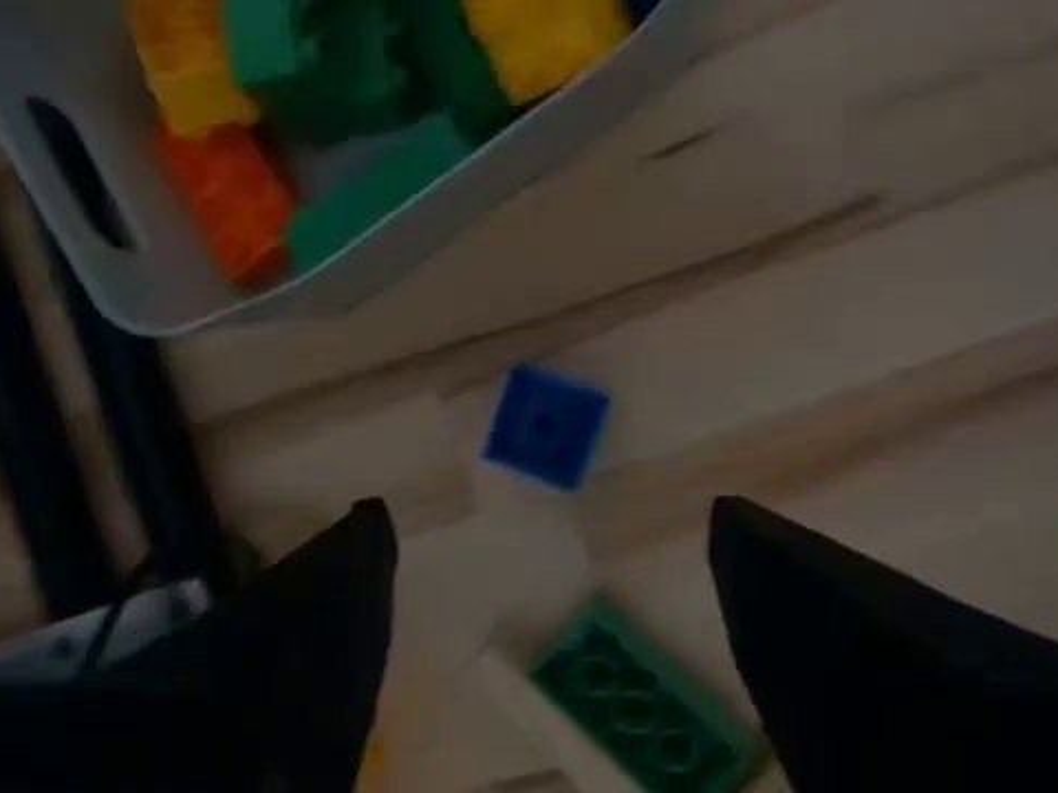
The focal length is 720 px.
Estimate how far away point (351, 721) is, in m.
0.084
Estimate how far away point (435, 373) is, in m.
0.252
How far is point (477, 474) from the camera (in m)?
0.251
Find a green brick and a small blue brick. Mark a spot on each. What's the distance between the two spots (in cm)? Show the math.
Green brick: pixel (635, 694), depth ≈ 22.2 cm
Small blue brick: pixel (543, 424), depth ≈ 22.4 cm
Difference in the image plane ≈ 8.9 cm
Depth difference = 22.4 − 22.2 = 0.2 cm
Distance = √(difference in the image plane² + depth difference²) = √(8.9² + 0.2²) = 8.9 cm
